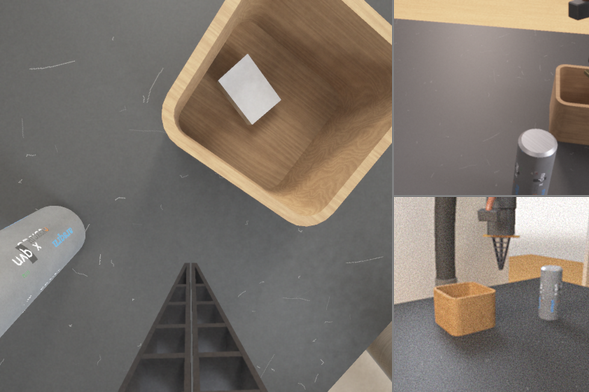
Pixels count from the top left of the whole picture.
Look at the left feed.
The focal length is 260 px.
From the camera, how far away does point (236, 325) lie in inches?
11.37

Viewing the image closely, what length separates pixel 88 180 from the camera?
245 millimetres

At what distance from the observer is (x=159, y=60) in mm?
223

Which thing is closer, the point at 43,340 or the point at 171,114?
the point at 171,114

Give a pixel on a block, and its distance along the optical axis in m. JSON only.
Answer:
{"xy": [248, 90], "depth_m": 0.212}

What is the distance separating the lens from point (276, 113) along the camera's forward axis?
0.764 feet

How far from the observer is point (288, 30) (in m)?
0.196

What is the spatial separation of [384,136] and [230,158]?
116 mm

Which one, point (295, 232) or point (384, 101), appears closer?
point (384, 101)

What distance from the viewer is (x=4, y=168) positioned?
0.789 feet

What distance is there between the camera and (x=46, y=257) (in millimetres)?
186

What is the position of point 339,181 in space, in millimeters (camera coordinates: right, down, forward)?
(92, -9, 170)

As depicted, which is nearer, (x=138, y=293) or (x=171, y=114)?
(x=171, y=114)

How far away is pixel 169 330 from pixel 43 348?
281mm

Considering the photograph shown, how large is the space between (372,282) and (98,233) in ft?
0.951

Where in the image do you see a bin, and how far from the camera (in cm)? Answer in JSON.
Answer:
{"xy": [315, 110], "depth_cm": 23.3}

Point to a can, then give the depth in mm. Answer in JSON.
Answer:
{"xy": [35, 257], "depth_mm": 176}

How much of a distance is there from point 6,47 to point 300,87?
0.248 meters

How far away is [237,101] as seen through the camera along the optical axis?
214mm

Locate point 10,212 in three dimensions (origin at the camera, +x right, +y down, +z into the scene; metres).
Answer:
(-0.176, 0.016, 0.251)
